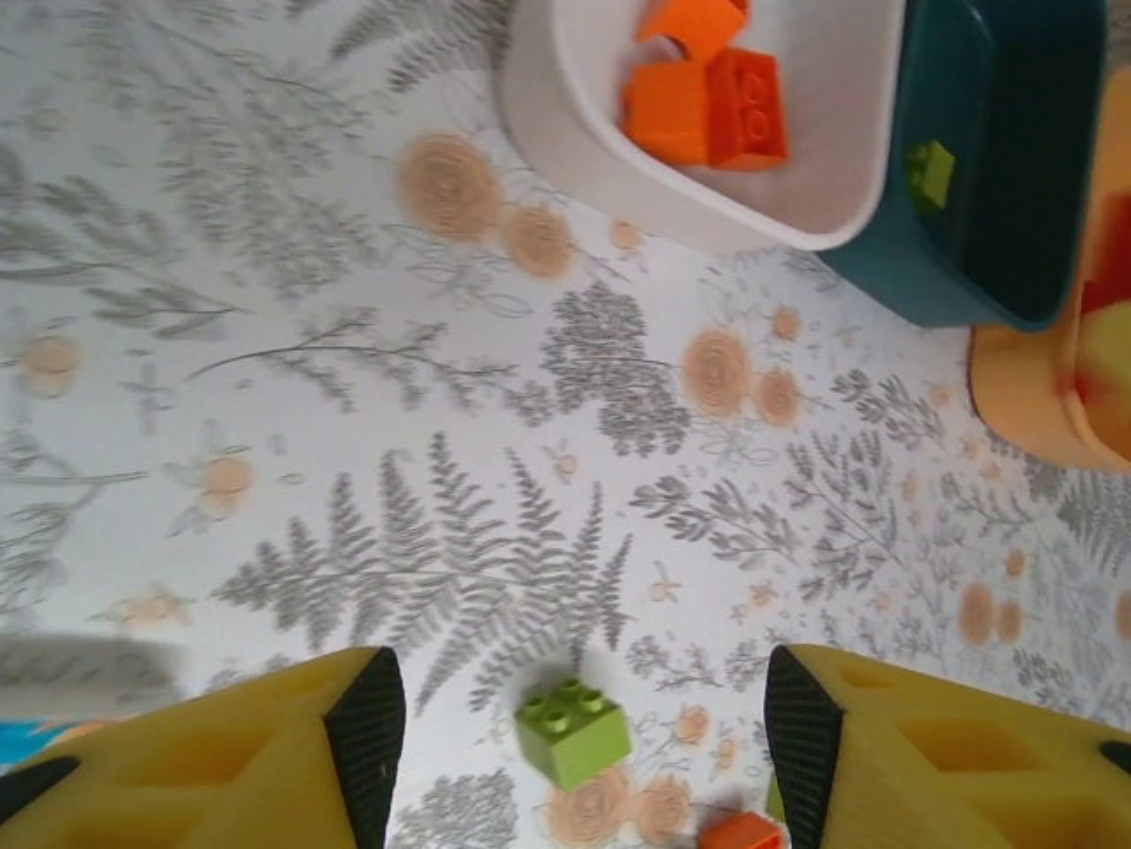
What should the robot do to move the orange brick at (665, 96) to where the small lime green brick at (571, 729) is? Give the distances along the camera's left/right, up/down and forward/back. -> left by 3.8 cm, then down by 24.3 cm, then back by 3.3 cm
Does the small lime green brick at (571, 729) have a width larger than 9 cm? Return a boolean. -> false
